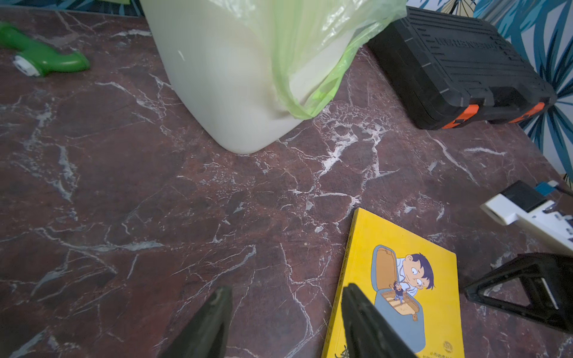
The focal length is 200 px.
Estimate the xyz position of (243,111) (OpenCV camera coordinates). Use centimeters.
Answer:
(-4.3, -6.2, 20.1)

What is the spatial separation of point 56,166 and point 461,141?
65.9cm

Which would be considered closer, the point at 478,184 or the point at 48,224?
the point at 48,224

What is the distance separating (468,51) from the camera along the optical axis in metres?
0.428

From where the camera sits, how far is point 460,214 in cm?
33.6

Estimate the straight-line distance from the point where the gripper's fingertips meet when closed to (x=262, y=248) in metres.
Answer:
0.148

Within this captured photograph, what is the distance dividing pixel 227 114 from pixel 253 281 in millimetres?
172

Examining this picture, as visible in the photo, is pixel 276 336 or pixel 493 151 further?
pixel 493 151

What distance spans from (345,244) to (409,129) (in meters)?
0.272

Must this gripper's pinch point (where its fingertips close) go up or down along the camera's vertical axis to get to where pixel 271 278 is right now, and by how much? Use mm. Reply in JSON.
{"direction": "down", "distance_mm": 56}

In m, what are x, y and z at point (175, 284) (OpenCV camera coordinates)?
(-0.112, 0.101, 0.204)

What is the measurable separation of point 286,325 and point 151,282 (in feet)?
0.474

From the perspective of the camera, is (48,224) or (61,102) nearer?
(48,224)

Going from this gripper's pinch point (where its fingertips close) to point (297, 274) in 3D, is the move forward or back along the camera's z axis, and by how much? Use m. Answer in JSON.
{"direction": "forward", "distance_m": 0.141}

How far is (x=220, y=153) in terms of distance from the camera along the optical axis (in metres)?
0.276

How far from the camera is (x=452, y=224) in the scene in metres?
0.323

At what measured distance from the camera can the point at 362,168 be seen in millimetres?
325

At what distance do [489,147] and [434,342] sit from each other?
1.380ft

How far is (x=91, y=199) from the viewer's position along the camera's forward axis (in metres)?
0.217

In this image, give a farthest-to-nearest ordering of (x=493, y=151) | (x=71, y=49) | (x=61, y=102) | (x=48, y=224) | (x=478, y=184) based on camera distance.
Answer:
(x=493, y=151)
(x=478, y=184)
(x=71, y=49)
(x=61, y=102)
(x=48, y=224)

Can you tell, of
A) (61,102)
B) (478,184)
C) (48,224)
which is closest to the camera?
(48,224)

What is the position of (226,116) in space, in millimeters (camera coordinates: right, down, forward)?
(-63, -61, 212)

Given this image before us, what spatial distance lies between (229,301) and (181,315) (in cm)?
14.3

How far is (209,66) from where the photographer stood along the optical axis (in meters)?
0.157

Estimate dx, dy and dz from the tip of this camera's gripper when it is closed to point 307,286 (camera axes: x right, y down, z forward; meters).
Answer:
(0.025, 0.067, 0.138)

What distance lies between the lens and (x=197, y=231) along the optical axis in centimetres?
22.9

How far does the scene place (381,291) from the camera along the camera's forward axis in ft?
0.776
